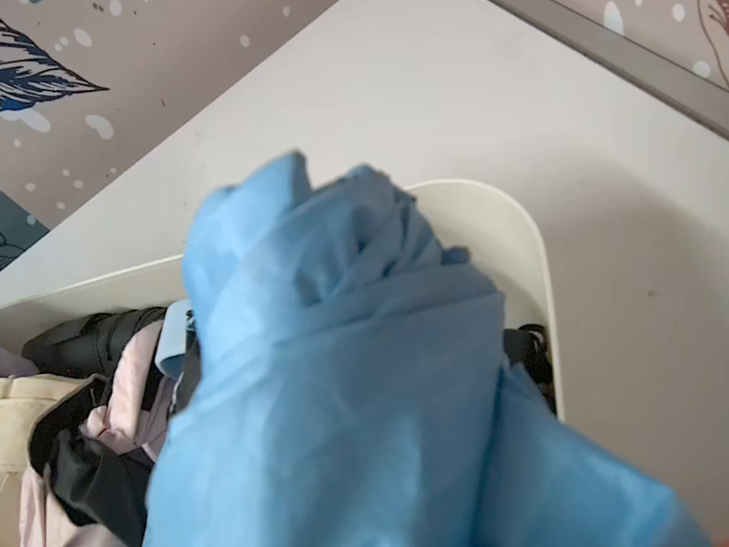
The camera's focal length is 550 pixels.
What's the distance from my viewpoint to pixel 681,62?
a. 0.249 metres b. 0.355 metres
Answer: b
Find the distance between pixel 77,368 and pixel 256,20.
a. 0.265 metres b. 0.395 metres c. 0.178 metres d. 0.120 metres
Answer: b
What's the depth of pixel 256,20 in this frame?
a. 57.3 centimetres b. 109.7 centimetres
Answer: a
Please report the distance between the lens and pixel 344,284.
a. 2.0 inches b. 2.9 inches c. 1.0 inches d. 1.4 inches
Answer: b
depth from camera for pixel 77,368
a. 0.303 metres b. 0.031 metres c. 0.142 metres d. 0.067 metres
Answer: a
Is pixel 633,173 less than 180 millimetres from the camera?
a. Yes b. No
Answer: b
